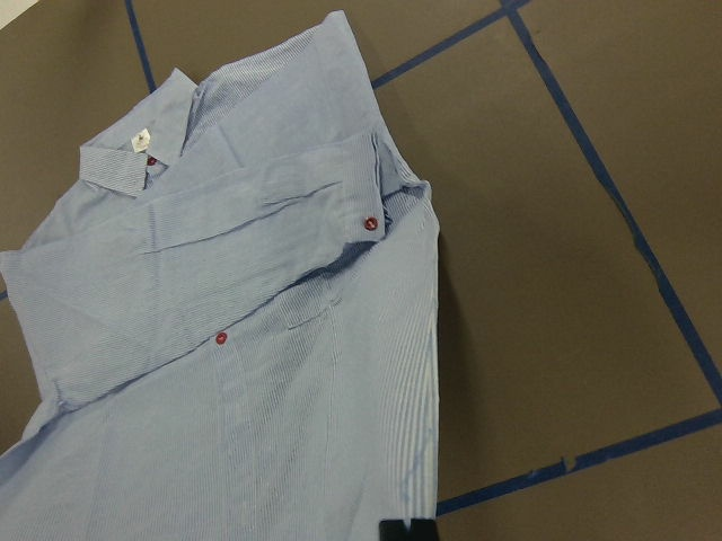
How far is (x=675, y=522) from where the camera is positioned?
0.379 meters

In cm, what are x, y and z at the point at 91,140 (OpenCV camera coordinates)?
(-33.4, -15.9, 64.3)

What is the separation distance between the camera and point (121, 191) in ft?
1.959

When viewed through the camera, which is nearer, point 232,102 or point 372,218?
point 372,218

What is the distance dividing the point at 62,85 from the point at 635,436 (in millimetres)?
775

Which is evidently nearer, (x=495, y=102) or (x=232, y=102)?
(x=495, y=102)

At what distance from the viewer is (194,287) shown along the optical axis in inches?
21.82

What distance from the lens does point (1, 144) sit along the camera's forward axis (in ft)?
2.348

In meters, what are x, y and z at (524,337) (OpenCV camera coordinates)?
(0.136, 0.058, 0.439)

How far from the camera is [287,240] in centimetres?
52.2

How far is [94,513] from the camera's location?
0.538 metres

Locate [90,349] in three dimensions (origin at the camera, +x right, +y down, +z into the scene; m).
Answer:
(-0.305, 0.091, 0.586)

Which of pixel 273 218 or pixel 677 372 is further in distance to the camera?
pixel 273 218

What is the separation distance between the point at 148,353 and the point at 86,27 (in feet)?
1.516

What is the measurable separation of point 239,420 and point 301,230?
0.194 meters

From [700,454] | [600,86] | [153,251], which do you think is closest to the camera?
[700,454]

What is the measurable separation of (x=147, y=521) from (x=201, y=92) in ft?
1.511

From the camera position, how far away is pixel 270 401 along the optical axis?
49.5 centimetres

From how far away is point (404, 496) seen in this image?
0.612ft

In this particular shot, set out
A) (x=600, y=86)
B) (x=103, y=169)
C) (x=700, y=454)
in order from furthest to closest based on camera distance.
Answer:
(x=103, y=169), (x=600, y=86), (x=700, y=454)

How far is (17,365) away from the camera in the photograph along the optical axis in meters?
0.626

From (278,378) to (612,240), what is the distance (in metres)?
0.321

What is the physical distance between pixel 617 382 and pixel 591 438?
1.92 inches
